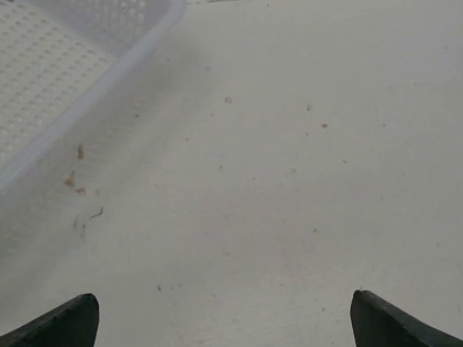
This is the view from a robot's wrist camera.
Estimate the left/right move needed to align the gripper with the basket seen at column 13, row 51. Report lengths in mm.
232 to the left
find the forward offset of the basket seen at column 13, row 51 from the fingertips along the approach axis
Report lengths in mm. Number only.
349
